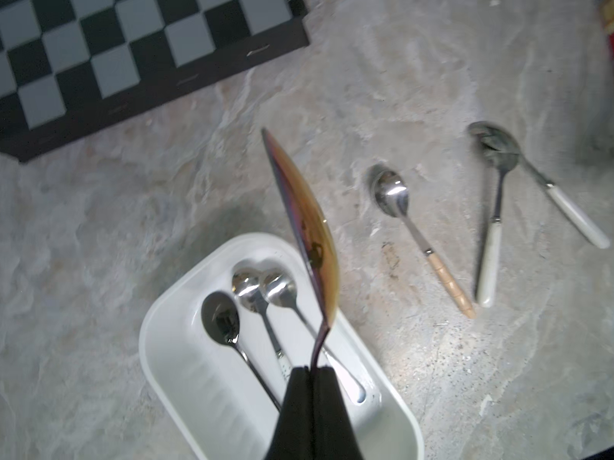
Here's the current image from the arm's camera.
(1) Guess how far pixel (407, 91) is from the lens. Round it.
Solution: Around 12 inches
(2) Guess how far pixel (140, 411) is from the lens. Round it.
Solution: Around 11 inches
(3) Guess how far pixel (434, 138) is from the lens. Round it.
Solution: Around 11 inches
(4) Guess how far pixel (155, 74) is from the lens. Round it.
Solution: Around 10 inches
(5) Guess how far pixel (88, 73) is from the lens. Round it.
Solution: Around 11 inches
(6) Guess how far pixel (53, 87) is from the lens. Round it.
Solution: Around 11 inches
